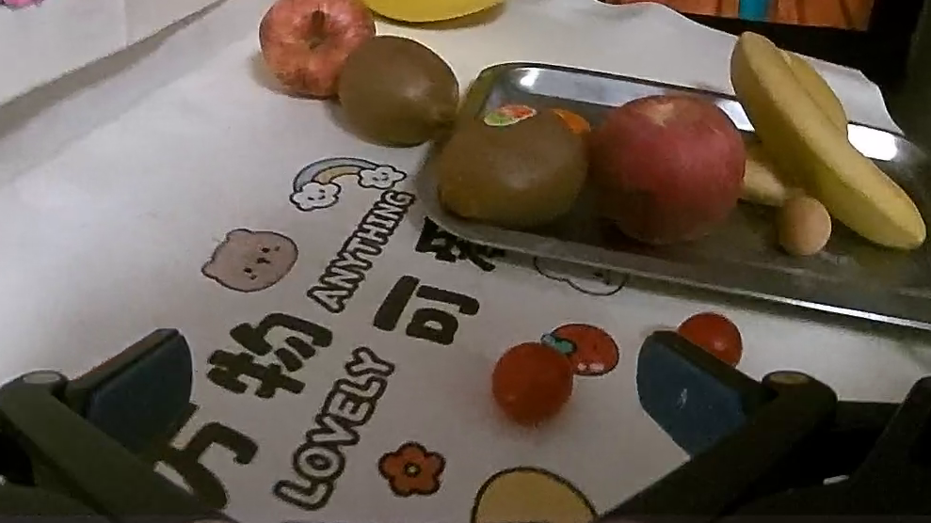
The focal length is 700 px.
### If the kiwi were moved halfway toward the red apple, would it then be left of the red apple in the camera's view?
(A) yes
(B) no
(A)

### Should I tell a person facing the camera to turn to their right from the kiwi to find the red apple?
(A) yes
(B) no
(B)

